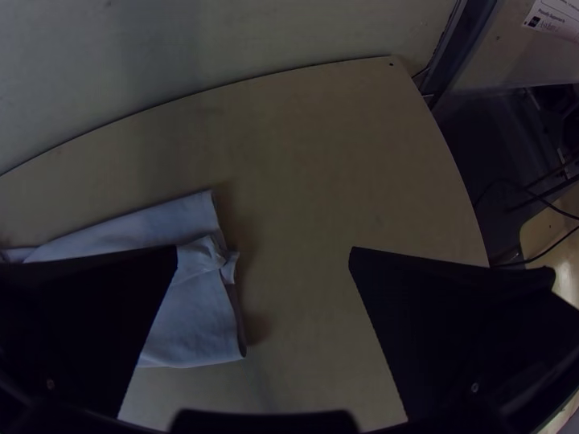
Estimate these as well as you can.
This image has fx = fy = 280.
Under 20 cm from the camera, the spot at <190, 313>? Return JSON.
Answer: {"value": false}
What's the depth to the spot at <239, 22>, in centimetres? Return JSON.
Answer: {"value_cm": 27.5}
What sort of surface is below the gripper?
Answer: It is a plain, tan or light brown tabletop with a curved edge.
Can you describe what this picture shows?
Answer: A dim, wide-angle view past two black gripper fingers shows a pale, folded piece of cloth lying on a tan tabletop, with cables and other equipment off to the right.
Please report the distance between the lens and the spot at <182, 51>. Measure in centimetres. Return JSON.
Answer: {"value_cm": 29.4}
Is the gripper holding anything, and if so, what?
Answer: No, nothing between its jaws
Depth reading at the spot at <311, 323>, in centimetres? Return JSON.
Answer: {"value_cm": 29.3}
